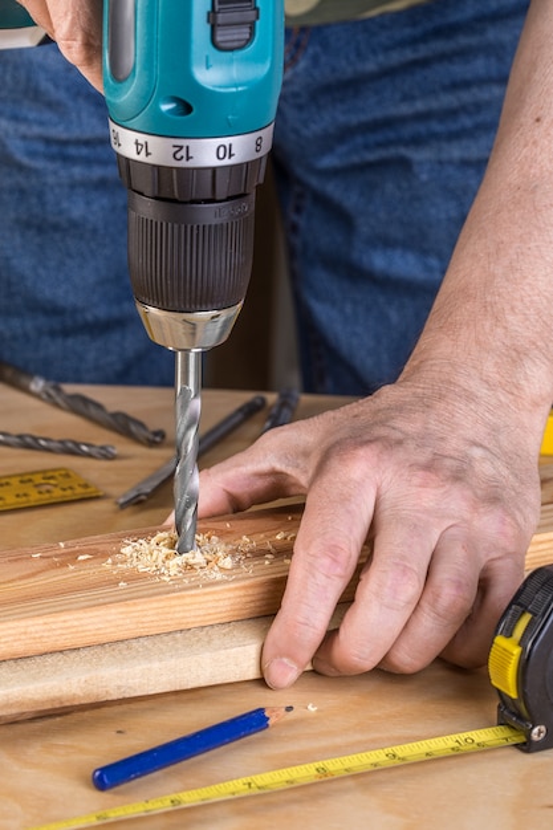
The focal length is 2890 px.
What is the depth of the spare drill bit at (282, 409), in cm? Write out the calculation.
Edge pixels: (284, 389), (266, 432)
Real span across the view ≈ 2.2 cm
Span in the image = √((284 - 266)² + (432 - 389)²) = 47 px
Distance from the camera = focal length · real span / span in the image = 2890 · 2.2 / 47 = 135.3 cm
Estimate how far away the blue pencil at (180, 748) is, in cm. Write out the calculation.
Edge pixels: (92, 784), (292, 706)
Real span across the view ≈ 7.7 cm
Span in the image = √((292 - 92)² + (784 - 706)²) = 215 px
Distance from the camera = focal length · real span / span in the image = 2890 · 7.7 / 215 = 103.5 cm
